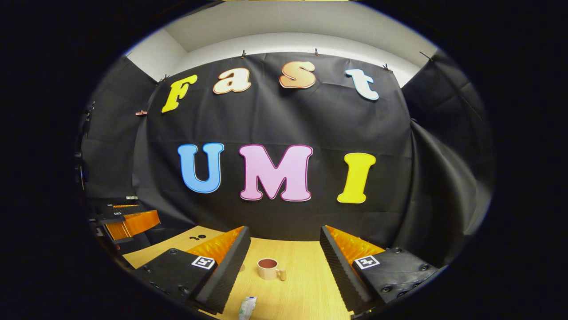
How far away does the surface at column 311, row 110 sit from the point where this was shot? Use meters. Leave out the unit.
0.649
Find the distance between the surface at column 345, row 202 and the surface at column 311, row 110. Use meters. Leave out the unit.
0.554
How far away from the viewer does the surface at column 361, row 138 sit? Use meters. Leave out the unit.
0.638
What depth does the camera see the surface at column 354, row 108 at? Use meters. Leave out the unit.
0.628
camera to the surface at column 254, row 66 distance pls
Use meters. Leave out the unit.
0.656
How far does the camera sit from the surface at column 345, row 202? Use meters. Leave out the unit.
0.675
